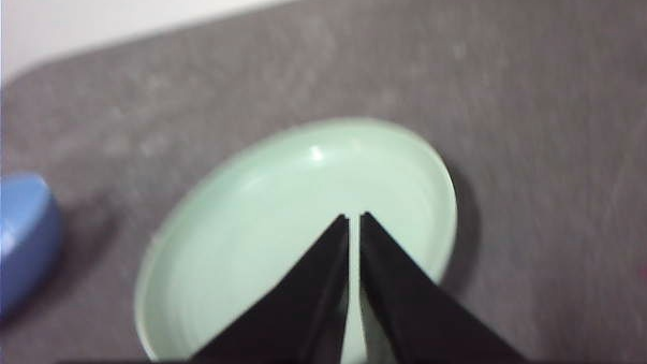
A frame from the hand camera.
Query: need to line the fingers up with the blue bowl located at (24, 238), which way, left or right?
Result: Left
Query: Am I supposed to move up or down in my camera frame to point at the blue bowl located at (24, 238)?
Result: Down
Query: Forward distance along the gripper's axis, fingertips to the blue bowl located at (24, 238)? Round it.
Result: About 18 cm
